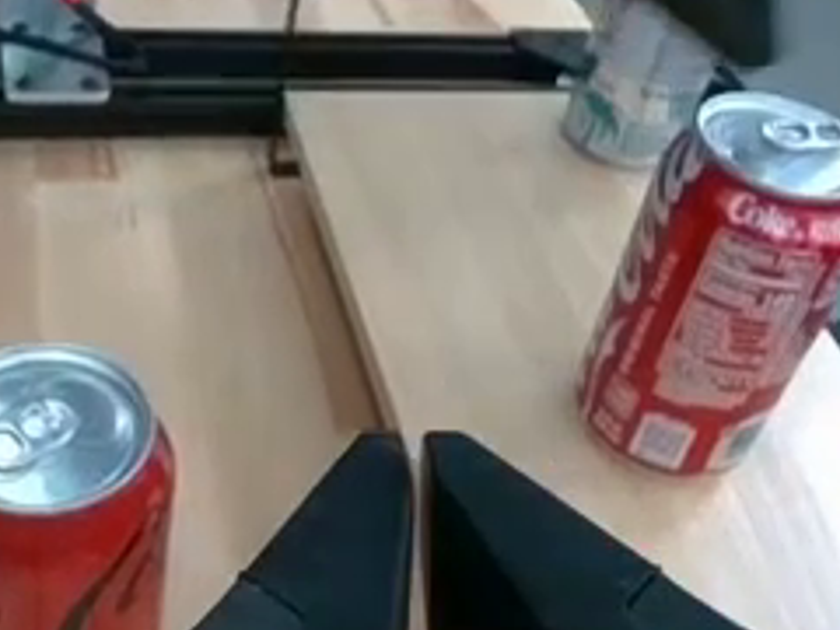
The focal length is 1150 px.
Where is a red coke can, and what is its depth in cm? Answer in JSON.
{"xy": [757, 222], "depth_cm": 32.2}
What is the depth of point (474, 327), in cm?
44.3
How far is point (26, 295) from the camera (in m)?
0.484
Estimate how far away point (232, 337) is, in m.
0.484
